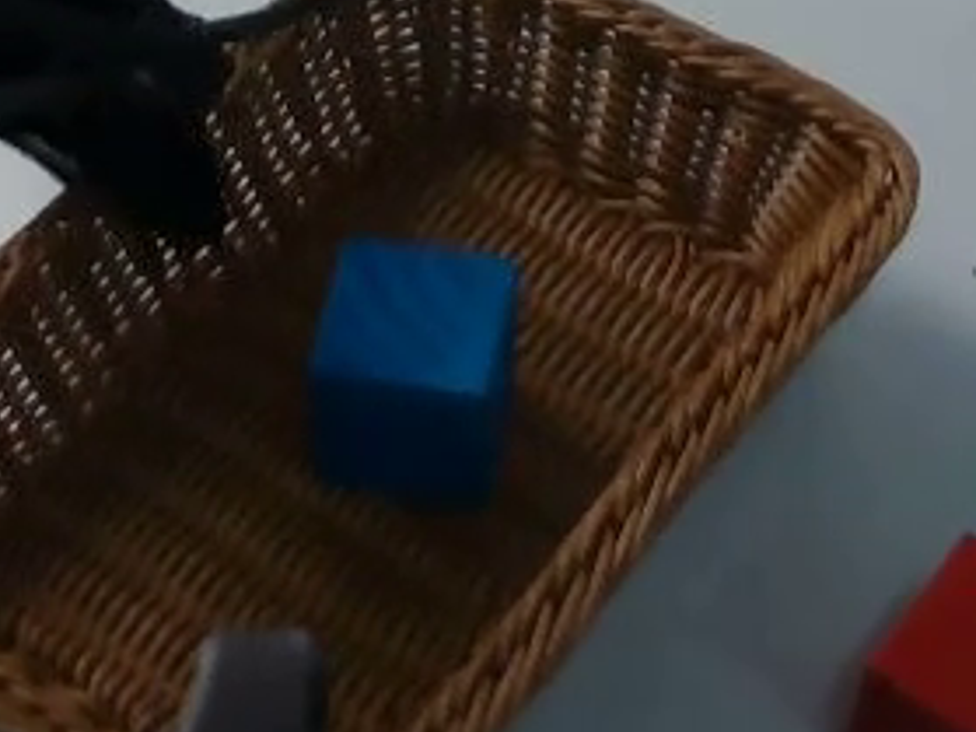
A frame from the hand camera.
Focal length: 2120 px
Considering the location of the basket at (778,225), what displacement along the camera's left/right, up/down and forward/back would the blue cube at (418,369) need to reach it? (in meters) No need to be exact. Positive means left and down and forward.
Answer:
(-0.11, -0.04, 0.07)
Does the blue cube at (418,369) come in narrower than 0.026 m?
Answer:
Nope.
